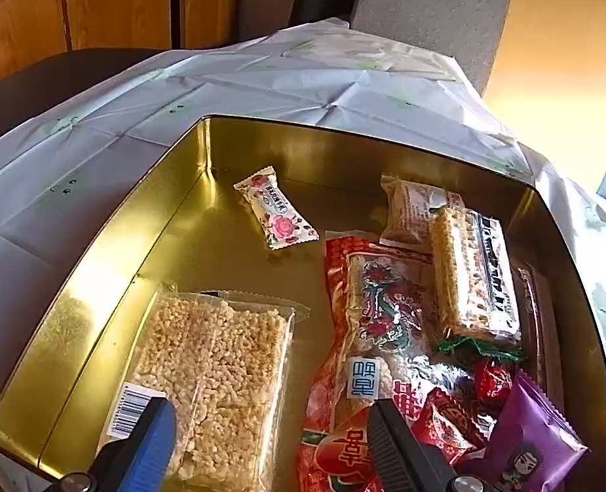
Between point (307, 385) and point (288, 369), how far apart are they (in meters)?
0.013

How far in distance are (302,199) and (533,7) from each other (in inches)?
35.54

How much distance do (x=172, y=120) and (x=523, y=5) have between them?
89.0 centimetres

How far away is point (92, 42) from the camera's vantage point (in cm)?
79.2

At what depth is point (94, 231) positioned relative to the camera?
0.272 meters

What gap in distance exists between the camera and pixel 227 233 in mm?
279

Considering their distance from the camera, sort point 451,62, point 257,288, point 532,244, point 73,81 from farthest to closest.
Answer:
1. point 451,62
2. point 73,81
3. point 532,244
4. point 257,288

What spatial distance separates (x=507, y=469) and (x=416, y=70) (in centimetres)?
66.2

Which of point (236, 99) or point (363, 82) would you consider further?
point (363, 82)

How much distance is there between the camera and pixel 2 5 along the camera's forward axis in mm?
515

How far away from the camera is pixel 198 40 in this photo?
1161 millimetres

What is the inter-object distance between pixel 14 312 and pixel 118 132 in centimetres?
23.8

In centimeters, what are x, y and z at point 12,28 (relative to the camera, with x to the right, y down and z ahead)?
(-56.0, -46.8, 56.5)

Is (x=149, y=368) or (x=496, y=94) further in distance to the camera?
(x=496, y=94)

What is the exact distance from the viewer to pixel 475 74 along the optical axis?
875 mm

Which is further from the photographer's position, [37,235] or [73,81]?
[73,81]

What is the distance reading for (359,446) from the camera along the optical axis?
0.520ft

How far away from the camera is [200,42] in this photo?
1.174 m

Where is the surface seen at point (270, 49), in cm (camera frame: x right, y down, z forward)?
(-5.0, -35.2, 65.5)

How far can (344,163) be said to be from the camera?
317 mm

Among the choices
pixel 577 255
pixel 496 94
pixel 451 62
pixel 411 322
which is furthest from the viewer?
pixel 496 94

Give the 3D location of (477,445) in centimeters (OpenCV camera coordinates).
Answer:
(8.2, 8.7, 15.4)

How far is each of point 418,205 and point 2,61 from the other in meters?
0.817
